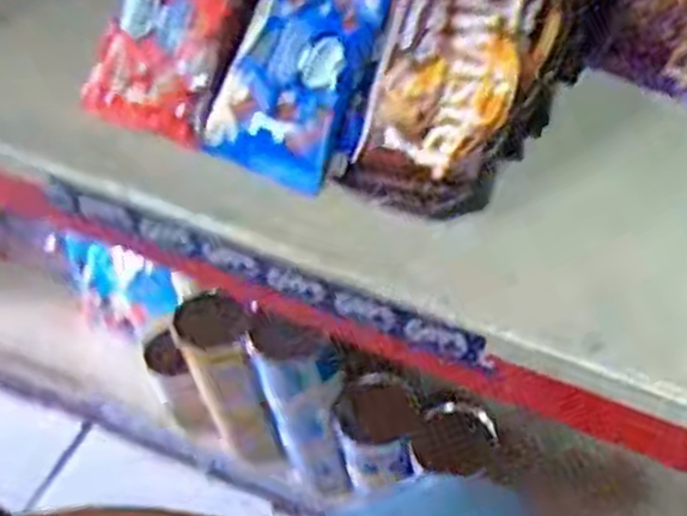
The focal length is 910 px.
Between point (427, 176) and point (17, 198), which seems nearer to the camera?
point (427, 176)

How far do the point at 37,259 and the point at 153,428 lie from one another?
0.241 metres

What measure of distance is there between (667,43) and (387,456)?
0.429 metres

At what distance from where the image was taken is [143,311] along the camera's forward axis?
1.024 metres

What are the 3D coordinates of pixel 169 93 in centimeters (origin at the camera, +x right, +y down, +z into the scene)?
(-10.9, -10.3, 62.4)

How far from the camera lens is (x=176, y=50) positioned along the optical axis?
0.641 metres

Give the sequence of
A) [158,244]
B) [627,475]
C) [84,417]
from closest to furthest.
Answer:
1. [158,244]
2. [627,475]
3. [84,417]

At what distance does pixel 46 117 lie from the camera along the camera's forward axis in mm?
644

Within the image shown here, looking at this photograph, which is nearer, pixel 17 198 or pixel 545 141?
pixel 545 141

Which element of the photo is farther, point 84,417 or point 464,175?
point 84,417

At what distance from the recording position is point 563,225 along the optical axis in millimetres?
525

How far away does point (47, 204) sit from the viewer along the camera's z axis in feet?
2.116

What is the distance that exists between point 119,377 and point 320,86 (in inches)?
24.00

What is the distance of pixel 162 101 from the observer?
2.056 feet

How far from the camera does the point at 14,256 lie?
3.674ft

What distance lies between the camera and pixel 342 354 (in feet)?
2.475

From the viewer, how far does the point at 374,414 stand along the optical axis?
2.584ft

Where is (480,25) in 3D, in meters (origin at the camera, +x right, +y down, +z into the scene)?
(0.081, -0.135, 0.544)

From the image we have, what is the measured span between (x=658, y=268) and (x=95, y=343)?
738 millimetres

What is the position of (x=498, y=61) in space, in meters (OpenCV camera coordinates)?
(0.092, -0.114, 0.540)

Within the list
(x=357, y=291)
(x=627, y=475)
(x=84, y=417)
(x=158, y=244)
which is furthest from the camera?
(x=84, y=417)

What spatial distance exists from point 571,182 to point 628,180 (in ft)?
0.128

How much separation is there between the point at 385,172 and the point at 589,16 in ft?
0.535
